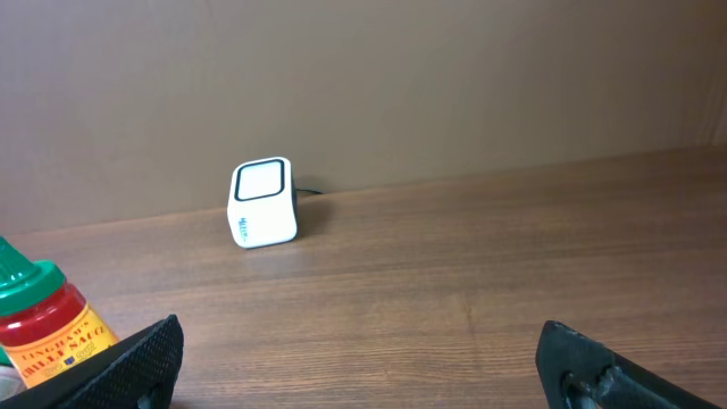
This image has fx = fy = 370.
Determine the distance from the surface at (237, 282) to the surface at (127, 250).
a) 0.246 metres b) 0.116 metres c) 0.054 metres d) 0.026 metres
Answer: a
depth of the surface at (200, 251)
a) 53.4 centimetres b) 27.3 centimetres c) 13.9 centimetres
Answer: a
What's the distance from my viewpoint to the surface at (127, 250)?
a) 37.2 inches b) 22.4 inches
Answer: b
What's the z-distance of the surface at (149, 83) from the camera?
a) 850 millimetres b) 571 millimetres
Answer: b
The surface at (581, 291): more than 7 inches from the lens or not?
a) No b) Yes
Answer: b
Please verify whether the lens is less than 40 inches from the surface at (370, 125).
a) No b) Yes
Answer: b
